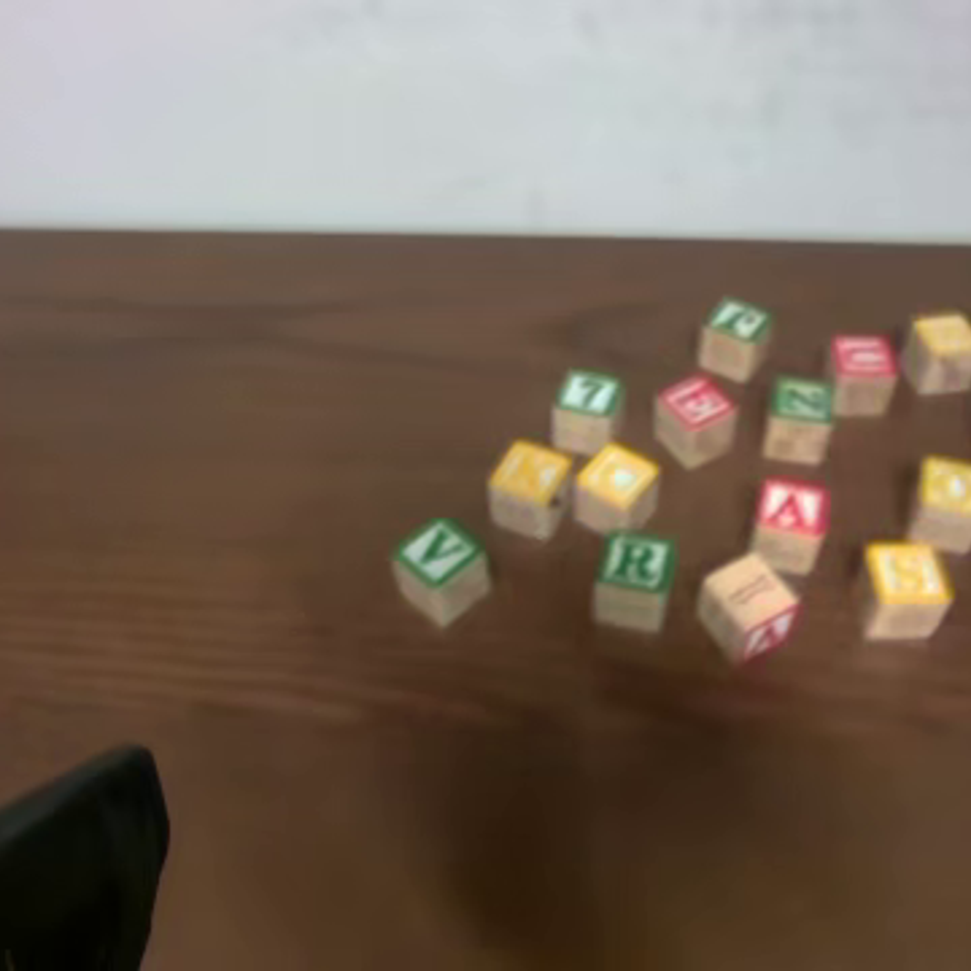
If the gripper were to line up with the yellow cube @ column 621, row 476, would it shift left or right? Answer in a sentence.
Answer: The side of the gripper that the yellow cube @ column 621, row 476 is on is the right.
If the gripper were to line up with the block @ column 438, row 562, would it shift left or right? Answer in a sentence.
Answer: The side of the gripper that the block @ column 438, row 562 is on is the left.
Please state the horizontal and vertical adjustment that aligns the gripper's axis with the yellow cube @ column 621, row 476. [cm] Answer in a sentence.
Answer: The in-plane displacement from the gripper axis to the yellow cube @ column 621, row 476 amounts to 2.0 cm right and 10.5 cm down.
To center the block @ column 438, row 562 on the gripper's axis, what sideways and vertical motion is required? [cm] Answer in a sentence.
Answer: Aligning the claw with the block @ column 438, row 562 in the end effector's frame takes 6.1 cm left and 12.5 cm down.
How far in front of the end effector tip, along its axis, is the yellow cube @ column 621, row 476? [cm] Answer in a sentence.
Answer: In the pointing direction, the distance still to close between the jaws and the yellow cube @ column 621, row 476 is 30.1 cm.
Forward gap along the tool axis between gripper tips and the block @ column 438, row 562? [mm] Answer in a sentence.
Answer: Counting only the direction the gripper points, the block @ column 438, row 562 is ahead of the jaw tips by 256 mm.
